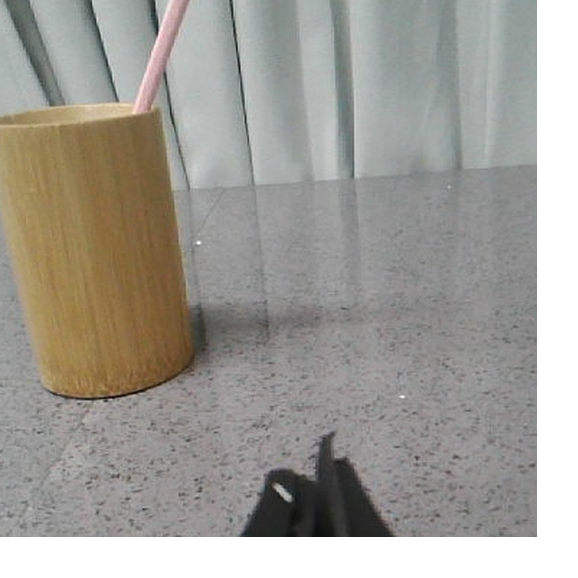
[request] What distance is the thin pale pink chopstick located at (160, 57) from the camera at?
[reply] ~32 centimeters
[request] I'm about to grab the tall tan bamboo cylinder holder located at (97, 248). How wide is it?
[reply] ~8 centimeters
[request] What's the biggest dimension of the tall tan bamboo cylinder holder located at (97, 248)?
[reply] ~15 centimeters
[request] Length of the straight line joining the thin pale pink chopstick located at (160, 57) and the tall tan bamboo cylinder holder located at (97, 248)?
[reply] ~9 centimeters
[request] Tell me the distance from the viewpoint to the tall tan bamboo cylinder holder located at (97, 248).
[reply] ~32 centimeters
